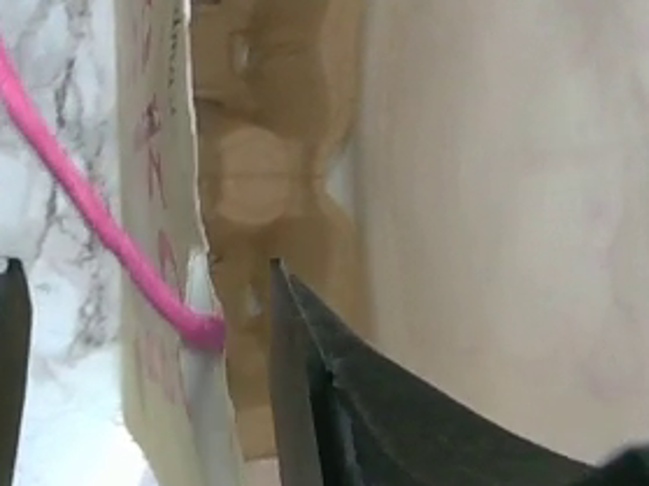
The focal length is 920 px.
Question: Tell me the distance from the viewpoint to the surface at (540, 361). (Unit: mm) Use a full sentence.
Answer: In this image, the depth of the surface at (540, 361) is roughly 271 mm.

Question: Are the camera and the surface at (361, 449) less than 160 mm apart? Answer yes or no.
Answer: yes

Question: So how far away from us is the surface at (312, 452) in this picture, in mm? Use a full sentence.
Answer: The depth of the surface at (312, 452) is 105 mm.

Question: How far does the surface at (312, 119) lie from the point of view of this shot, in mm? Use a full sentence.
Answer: The range from the camera to the surface at (312, 119) is 377 mm.

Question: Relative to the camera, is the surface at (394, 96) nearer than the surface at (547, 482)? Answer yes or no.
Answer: no

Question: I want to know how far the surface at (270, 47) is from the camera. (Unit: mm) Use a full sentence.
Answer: The camera depth at the surface at (270, 47) is 391 mm.

